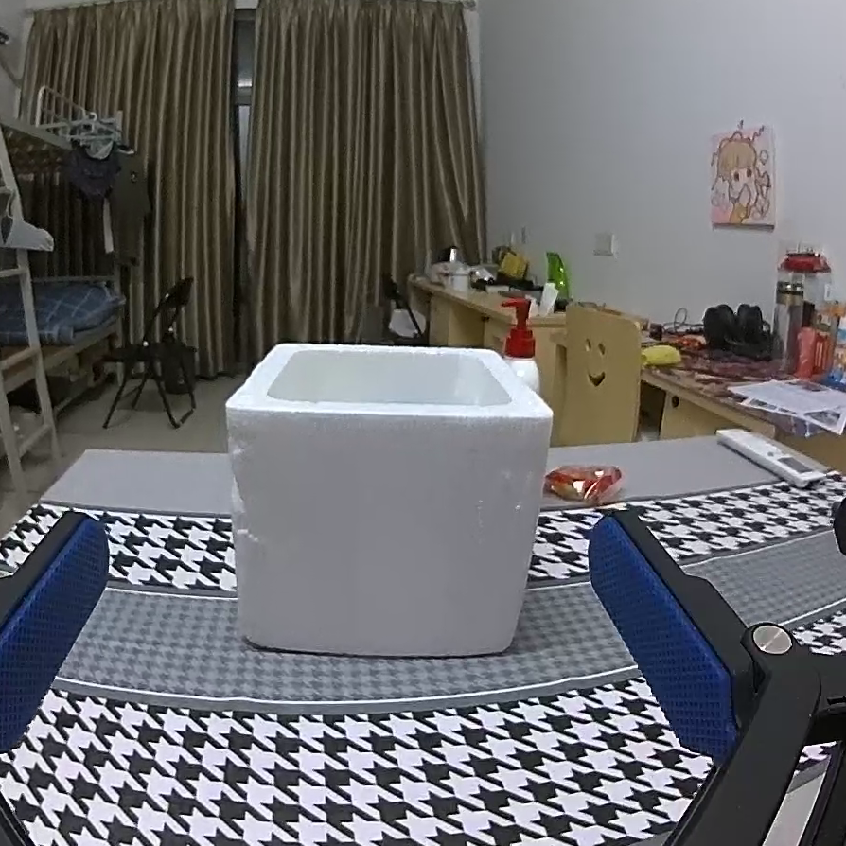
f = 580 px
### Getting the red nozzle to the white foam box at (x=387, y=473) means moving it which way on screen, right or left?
left

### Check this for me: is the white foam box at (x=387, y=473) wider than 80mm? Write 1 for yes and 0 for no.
1

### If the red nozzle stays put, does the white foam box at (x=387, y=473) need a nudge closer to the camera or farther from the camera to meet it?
farther

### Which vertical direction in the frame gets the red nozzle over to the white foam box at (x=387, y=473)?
down

